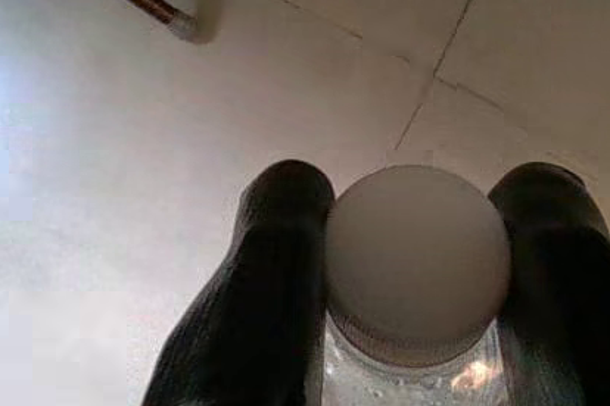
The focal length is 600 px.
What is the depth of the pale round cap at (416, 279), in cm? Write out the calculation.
Real span ≈ 2.9 cm
Edges: (416, 166), (416, 365)
Apparent span = 365 − 166 = 199 px
Depth = focal length × real span / apparent span = 600 × 2.9 / 199 = 8.7 cm
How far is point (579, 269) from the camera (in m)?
0.072
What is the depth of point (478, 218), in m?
0.087
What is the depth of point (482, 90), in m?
0.646
